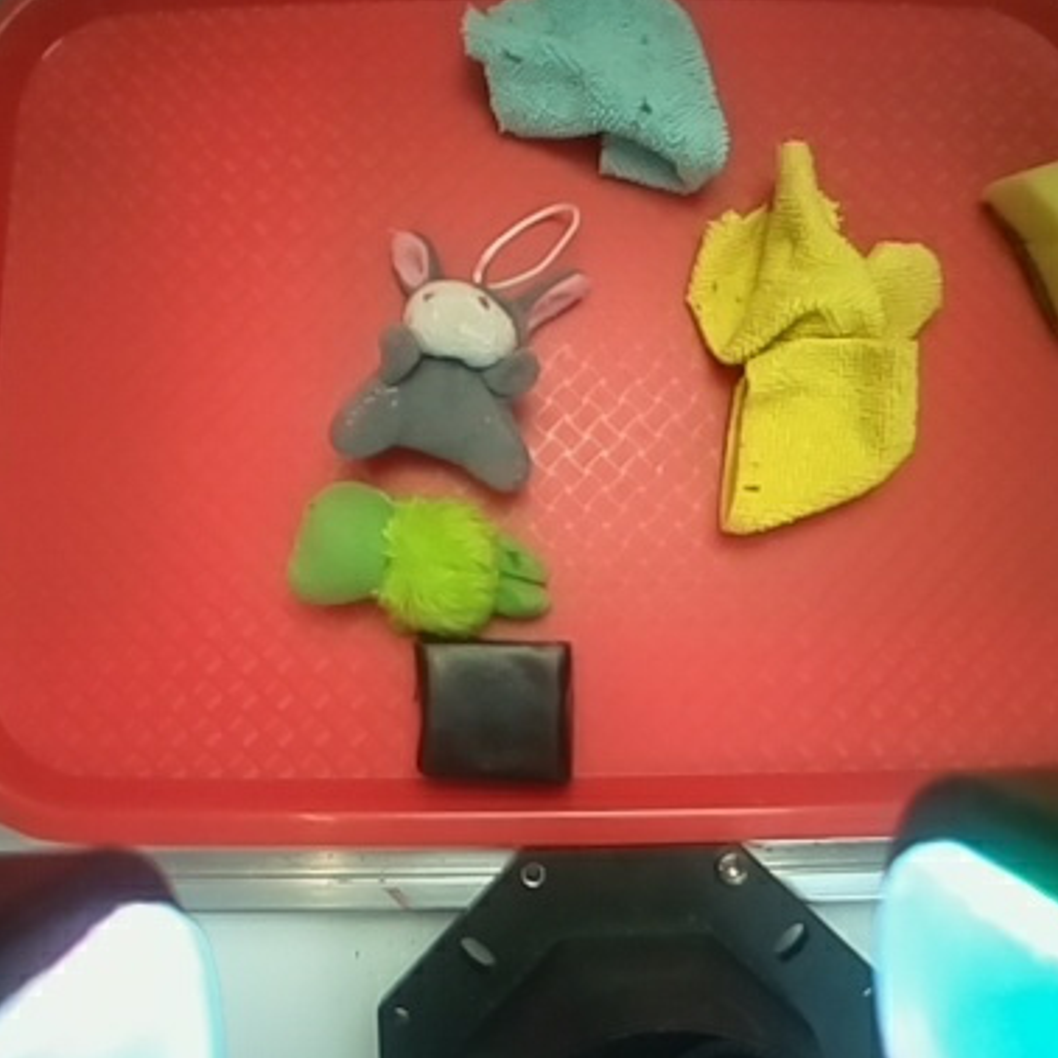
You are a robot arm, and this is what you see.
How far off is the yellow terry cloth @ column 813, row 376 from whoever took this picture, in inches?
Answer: Somewhere near 10.0 in.
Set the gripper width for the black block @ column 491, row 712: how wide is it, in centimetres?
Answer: Somewhere near 4.2 cm.
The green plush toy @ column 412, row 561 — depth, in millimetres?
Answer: 259 mm, roughly.
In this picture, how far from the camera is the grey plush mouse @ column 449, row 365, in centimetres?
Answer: About 25.0 cm.
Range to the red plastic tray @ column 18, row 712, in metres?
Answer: Its depth is about 0.274 m.
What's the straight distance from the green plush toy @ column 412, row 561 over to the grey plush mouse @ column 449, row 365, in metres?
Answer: ~0.055 m
